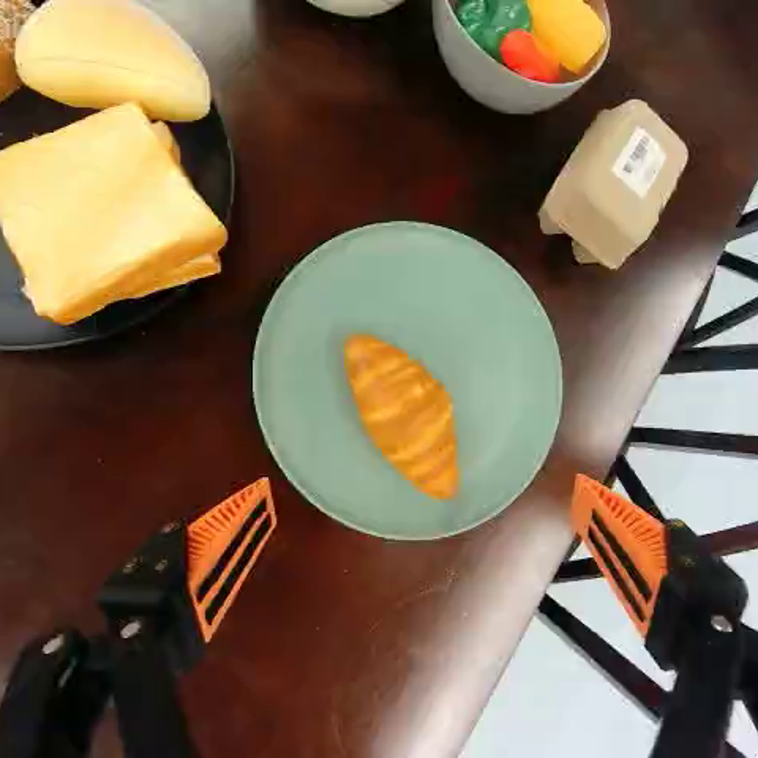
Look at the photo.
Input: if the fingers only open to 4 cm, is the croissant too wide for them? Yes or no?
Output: yes
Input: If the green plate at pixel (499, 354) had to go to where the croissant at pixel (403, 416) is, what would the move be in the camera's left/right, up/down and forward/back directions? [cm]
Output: left 8.2, down 5.1 and back 6.3
